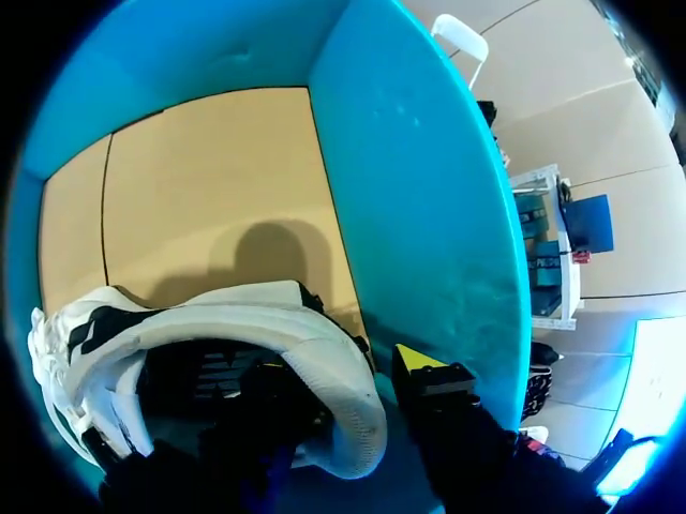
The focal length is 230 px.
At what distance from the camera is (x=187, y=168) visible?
127mm

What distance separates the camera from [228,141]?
14.2 centimetres

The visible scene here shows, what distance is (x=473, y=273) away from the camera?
81 millimetres

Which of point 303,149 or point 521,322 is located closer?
point 521,322

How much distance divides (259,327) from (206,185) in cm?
12.9

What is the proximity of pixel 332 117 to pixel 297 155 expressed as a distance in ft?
0.144

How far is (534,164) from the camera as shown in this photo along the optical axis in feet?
4.415

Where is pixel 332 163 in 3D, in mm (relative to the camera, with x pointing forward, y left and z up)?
(164, 20, 78)

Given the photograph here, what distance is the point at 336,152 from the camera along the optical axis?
15.6 cm

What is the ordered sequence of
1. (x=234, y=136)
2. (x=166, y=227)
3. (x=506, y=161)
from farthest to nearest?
1. (x=506, y=161)
2. (x=234, y=136)
3. (x=166, y=227)

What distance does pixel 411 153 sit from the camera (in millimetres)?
93

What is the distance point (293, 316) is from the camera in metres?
0.082

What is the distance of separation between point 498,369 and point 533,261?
1.215 metres

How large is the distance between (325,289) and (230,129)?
158 millimetres

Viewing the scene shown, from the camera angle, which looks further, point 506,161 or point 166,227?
point 506,161

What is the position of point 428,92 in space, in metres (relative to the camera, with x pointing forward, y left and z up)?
(0.071, -0.029, 0.072)

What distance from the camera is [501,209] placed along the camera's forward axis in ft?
0.209

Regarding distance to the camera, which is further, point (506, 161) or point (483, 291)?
point (506, 161)

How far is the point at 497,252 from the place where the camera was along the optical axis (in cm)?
6.9

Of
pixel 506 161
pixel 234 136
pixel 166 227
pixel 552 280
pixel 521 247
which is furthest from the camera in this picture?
pixel 506 161

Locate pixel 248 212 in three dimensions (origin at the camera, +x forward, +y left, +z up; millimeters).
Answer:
(150, 81, 38)

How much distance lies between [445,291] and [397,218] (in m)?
0.045

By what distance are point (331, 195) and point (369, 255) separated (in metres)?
0.065
